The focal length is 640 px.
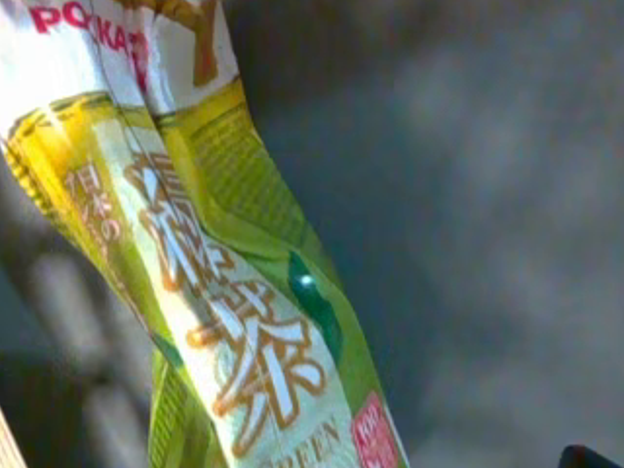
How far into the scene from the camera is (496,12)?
0.447ft

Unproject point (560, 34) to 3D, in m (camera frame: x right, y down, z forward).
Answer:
(0.052, -0.042, 0.137)

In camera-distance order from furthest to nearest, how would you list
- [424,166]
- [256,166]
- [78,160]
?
[424,166] → [256,166] → [78,160]

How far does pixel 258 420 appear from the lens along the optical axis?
0.285 feet

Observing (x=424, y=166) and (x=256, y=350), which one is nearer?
(x=256, y=350)

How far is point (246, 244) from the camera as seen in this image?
10.3 cm

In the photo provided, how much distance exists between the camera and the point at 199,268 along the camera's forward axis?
8.7 centimetres

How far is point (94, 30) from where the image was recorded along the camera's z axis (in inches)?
3.43

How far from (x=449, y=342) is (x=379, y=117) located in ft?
0.18

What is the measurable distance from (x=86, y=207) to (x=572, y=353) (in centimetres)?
11.6

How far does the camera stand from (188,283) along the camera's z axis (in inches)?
3.31

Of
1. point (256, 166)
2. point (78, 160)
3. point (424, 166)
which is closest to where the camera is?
point (78, 160)

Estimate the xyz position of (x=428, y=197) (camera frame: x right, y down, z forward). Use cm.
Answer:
(2.6, -0.8, 14.4)

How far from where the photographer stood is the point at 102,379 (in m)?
0.15

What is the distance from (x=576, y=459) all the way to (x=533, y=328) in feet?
0.20

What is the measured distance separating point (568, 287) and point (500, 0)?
0.211 ft

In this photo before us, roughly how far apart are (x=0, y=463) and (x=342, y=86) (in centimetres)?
11.0

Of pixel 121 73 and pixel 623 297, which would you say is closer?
pixel 121 73

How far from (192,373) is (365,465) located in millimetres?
36

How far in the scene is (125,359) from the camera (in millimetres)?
154

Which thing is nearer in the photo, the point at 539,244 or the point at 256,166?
the point at 256,166

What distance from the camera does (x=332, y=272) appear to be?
4.58 inches

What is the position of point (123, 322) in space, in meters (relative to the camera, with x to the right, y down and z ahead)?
(-0.046, 0.022, 0.152)
